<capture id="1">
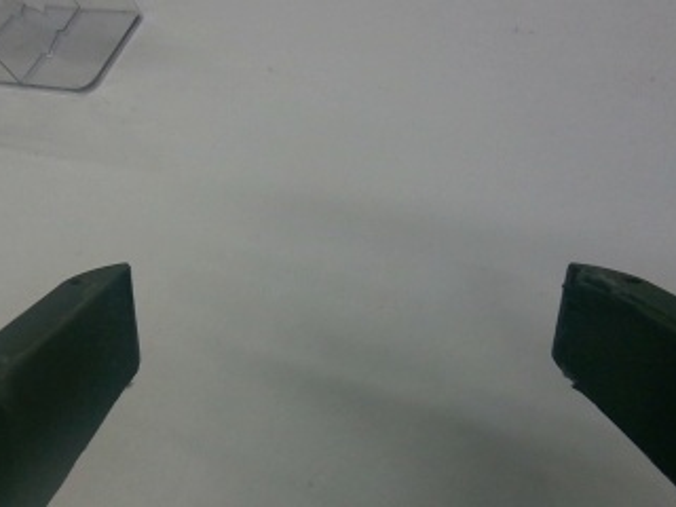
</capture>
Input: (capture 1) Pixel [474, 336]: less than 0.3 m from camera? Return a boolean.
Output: True
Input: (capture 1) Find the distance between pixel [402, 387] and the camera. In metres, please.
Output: 0.131 m, roughly.
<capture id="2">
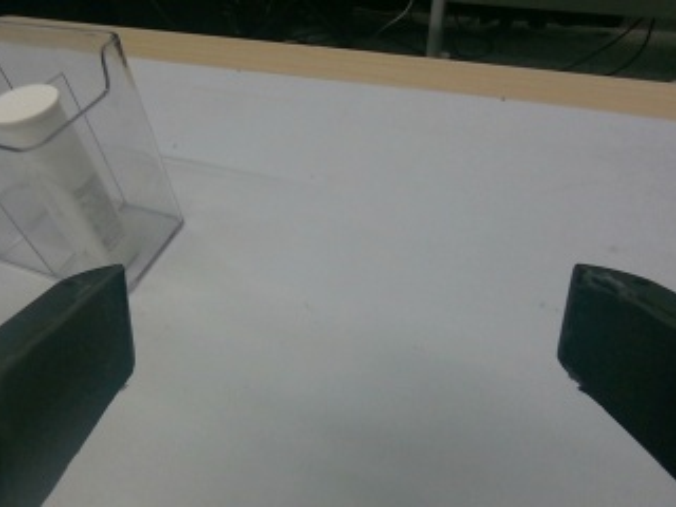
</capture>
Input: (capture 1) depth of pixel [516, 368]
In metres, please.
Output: About 0.131 m from the camera.
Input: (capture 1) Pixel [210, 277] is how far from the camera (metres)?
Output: 0.155 m or so.
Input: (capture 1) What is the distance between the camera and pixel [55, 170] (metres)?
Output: Pixel [55, 170] sits about 0.188 m away.
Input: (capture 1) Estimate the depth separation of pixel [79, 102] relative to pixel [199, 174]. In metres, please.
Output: Depth difference is 0.030 m.
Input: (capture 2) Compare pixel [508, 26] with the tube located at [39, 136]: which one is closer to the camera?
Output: The tube located at [39, 136], I think.
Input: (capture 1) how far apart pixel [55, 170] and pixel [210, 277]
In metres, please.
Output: approx 0.095 m
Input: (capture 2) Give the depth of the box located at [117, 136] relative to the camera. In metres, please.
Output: The camera is 0.181 m from the box located at [117, 136].
